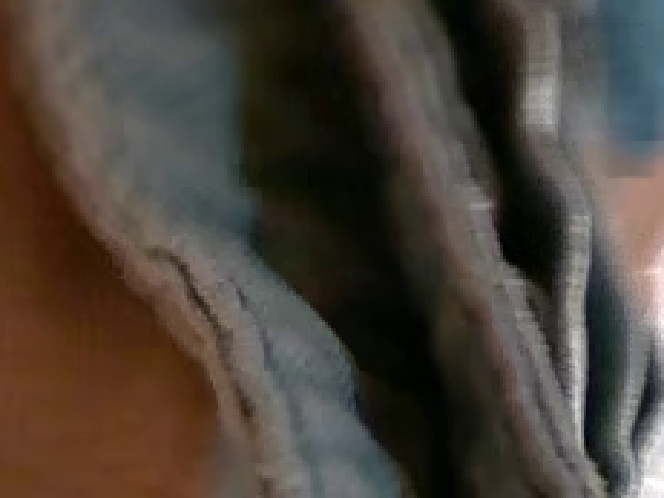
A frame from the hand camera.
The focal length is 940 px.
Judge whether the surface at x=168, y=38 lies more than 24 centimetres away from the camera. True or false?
false
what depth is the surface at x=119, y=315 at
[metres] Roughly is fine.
It's about 0.20 metres away.
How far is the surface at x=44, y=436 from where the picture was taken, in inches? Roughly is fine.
8 inches or so.
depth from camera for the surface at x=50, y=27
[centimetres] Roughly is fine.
I'd say 16 centimetres.
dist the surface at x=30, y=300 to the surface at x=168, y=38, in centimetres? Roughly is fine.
That's roughly 5 centimetres.
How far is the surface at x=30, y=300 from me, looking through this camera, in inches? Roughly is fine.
Around 7 inches.
